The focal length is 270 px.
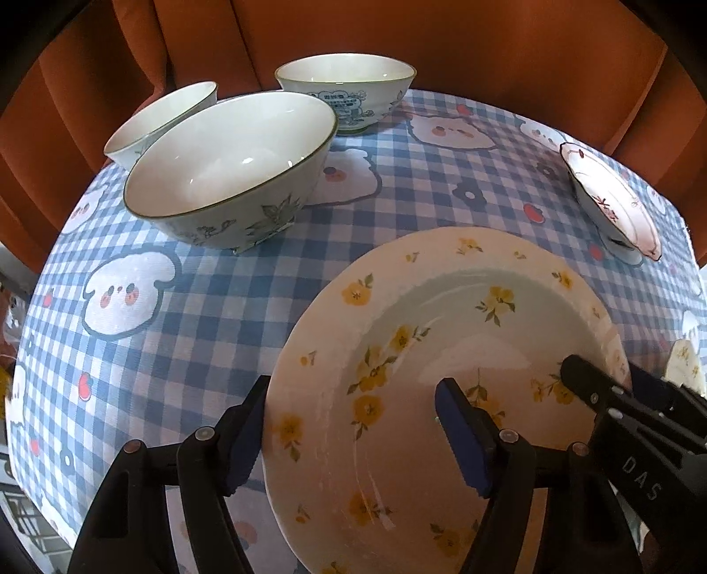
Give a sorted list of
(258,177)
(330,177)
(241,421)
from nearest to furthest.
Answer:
(241,421) → (258,177) → (330,177)

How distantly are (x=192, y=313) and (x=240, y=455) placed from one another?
111 millimetres

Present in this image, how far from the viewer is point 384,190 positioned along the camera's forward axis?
0.624 feet

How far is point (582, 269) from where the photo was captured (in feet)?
0.557

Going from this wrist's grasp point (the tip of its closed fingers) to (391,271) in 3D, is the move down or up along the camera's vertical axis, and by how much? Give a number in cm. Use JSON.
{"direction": "up", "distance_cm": 5.1}

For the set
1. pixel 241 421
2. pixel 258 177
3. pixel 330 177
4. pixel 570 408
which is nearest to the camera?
pixel 241 421

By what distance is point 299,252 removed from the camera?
16.6 centimetres

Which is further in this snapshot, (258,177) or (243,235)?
(258,177)

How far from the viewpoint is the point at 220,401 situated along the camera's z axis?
0.418 feet

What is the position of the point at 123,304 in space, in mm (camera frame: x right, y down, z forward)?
(-175, -3, 148)

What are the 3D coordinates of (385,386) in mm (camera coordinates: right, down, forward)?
(13, 35, 118)

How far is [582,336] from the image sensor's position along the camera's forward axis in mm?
110

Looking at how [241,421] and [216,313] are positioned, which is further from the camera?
[216,313]

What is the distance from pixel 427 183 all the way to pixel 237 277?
15.9cm

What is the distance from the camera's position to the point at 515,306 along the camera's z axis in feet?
0.411

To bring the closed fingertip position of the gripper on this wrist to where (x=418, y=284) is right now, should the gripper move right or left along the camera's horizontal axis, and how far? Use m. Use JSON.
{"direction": "right", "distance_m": 0.027}

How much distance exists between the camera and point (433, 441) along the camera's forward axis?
0.112 m

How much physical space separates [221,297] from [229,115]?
128 millimetres

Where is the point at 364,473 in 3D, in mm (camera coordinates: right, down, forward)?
(4, 70, 101)

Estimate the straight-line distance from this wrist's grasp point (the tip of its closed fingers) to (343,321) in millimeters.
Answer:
36

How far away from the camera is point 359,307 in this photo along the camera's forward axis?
0.113 m

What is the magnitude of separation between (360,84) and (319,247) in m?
0.128

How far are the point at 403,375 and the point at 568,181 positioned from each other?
30.9 cm

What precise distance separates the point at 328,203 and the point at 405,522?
198mm

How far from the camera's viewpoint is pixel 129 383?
0.415ft

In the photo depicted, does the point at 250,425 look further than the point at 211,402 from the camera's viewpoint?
No

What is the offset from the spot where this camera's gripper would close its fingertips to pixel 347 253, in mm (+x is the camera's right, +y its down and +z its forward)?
(-5, -69, 35)
